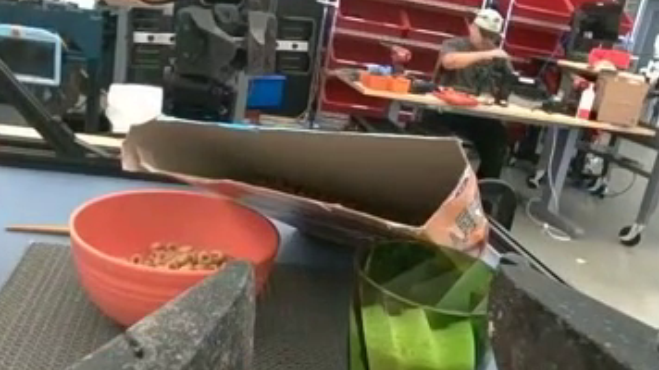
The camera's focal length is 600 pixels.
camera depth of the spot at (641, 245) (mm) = 3447
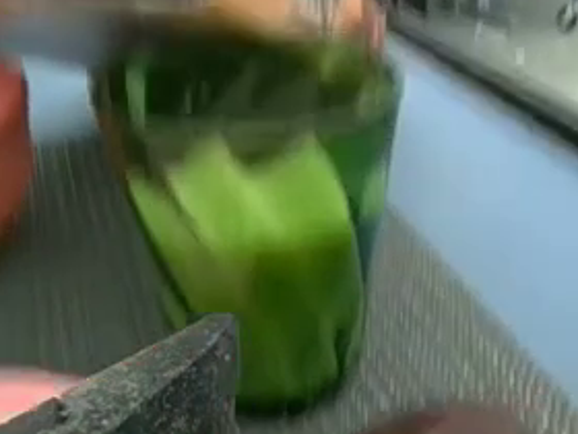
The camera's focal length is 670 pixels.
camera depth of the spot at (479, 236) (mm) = 322
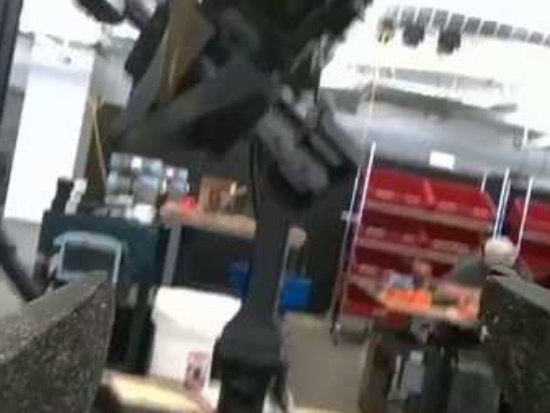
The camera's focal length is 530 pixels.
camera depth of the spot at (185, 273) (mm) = 2964
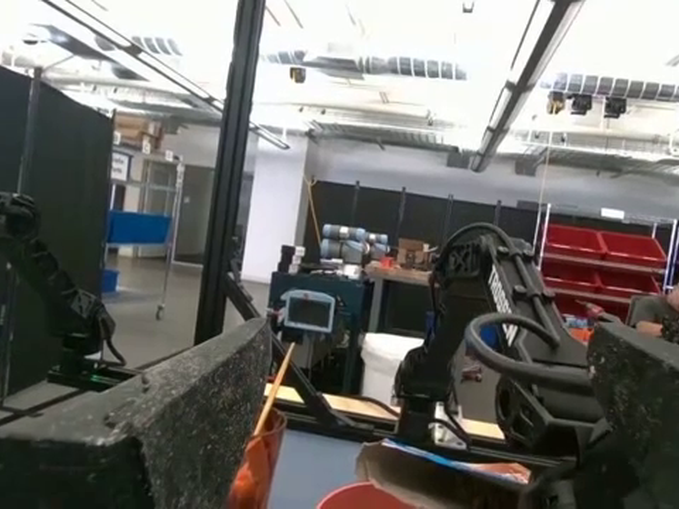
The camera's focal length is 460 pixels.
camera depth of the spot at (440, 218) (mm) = 4313
